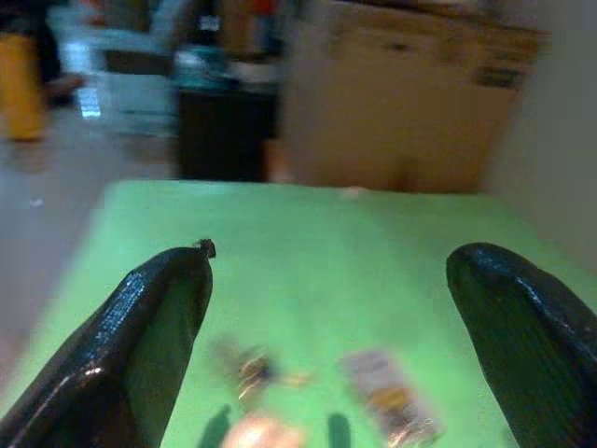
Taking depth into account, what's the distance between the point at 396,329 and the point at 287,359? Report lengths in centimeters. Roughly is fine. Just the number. 12
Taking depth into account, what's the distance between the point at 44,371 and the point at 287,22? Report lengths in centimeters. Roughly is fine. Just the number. 85
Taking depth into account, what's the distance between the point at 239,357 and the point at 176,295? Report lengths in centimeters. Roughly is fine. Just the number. 26
